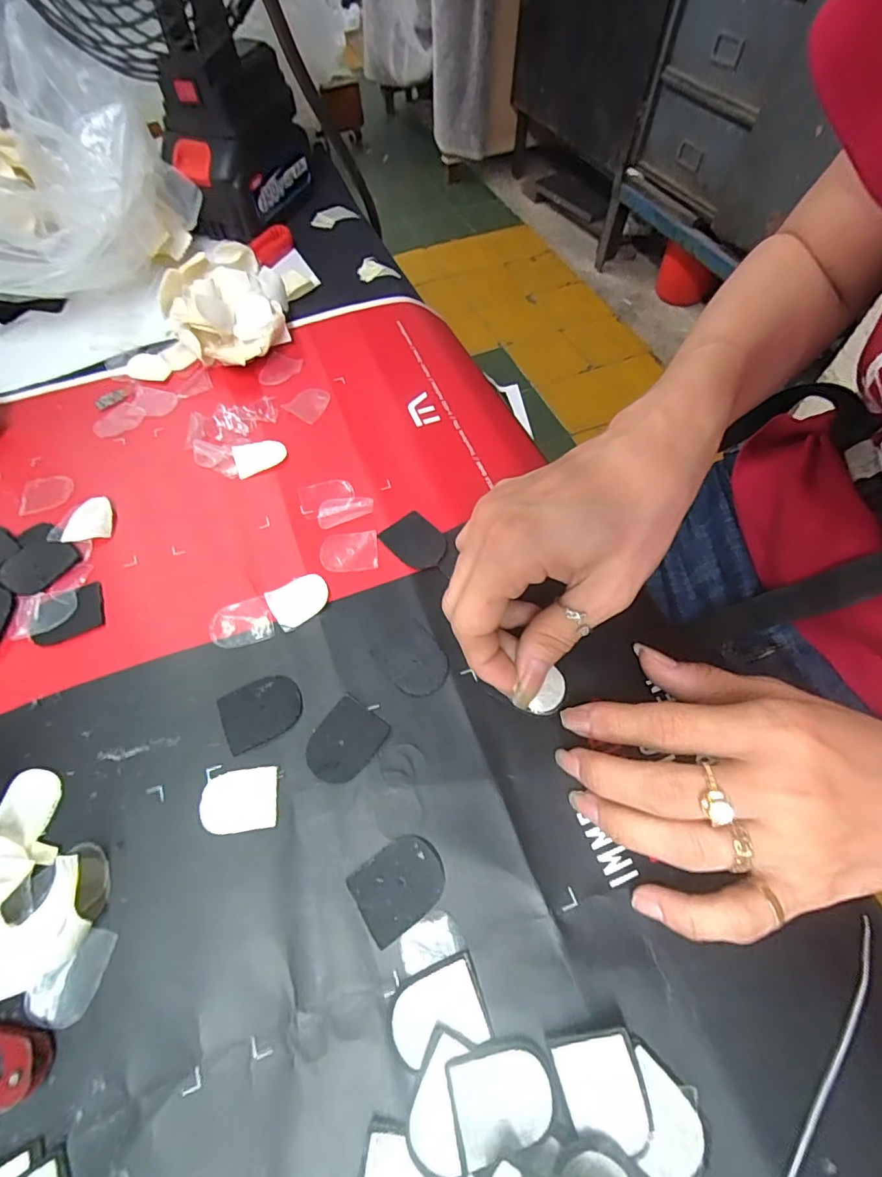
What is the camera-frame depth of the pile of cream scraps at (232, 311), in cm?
34.2
